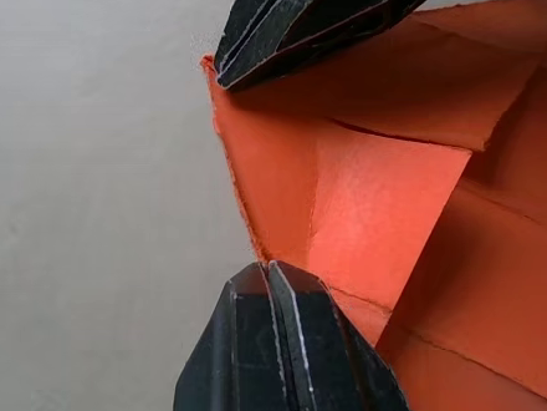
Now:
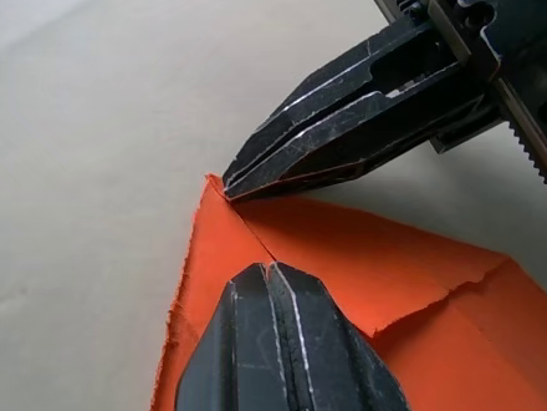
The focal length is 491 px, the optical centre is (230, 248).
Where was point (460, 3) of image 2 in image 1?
out of view
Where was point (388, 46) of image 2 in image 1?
out of view
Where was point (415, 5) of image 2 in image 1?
out of view
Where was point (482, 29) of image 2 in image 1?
out of view
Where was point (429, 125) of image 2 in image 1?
out of view
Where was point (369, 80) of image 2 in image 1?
out of view
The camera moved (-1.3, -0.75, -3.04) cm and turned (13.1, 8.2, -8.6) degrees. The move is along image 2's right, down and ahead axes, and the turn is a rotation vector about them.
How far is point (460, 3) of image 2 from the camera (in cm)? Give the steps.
Same point in image 1: out of view, so can't triangulate
Depth ≈ 11.1 cm
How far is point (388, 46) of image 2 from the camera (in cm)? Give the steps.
Same point in image 1: out of view, so can't triangulate
Depth ≈ 12.7 cm
